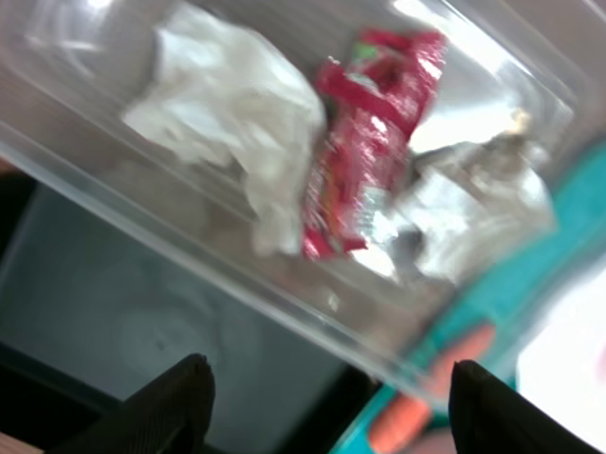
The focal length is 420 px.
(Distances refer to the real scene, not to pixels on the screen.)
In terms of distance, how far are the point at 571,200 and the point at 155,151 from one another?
0.272 metres

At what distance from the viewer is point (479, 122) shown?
252mm

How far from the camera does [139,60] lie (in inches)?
9.98

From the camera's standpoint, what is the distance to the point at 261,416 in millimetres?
336

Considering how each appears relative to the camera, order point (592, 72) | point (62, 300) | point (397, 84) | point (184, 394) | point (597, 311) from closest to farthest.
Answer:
point (184, 394) → point (397, 84) → point (592, 72) → point (597, 311) → point (62, 300)

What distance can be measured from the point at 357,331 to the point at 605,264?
178 millimetres

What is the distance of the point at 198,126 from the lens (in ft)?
0.699

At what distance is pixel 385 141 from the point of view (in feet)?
0.727

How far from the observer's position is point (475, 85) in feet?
0.804

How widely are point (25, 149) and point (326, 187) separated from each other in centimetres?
19.6

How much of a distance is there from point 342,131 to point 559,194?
0.154m

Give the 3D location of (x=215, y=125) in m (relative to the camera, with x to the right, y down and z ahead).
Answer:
(-0.043, -0.051, 0.211)

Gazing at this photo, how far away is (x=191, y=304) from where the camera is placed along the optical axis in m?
0.307

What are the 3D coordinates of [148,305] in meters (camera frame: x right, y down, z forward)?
(-0.111, 0.057, 0.309)

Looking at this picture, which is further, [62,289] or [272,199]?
[62,289]

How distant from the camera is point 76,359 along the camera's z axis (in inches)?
12.87

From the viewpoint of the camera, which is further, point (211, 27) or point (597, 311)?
point (597, 311)

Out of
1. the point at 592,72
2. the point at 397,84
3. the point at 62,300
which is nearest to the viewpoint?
the point at 397,84

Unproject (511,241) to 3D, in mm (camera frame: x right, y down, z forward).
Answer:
(119, 8, 229)

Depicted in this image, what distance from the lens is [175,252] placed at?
11.57 inches

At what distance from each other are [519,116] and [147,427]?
0.262m

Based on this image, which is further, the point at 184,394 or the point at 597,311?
the point at 597,311

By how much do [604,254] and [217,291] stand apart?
0.270 metres
